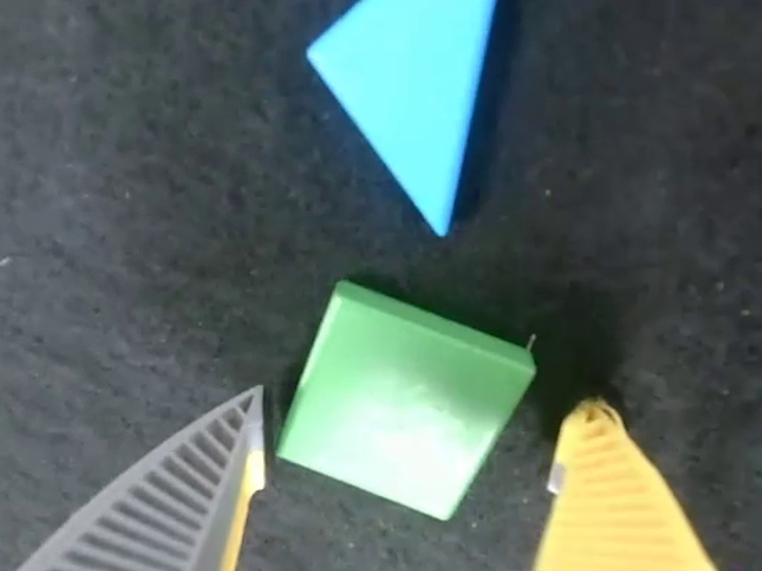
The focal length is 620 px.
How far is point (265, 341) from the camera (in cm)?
12.4
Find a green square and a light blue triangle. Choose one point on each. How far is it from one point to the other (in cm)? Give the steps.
Green square: pixel (409, 417), depth ≈ 11.8 cm
Light blue triangle: pixel (416, 83), depth ≈ 9.5 cm
Difference across the image ≈ 5.4 cm
Depth difference = 11.8 − 9.5 = 2.3 cm
Straight-line distance = √(difference across the image² + depth difference²) = √(5.4² + 2.3²) = 5.9 cm
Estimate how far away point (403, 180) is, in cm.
10.1
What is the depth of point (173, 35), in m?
0.10
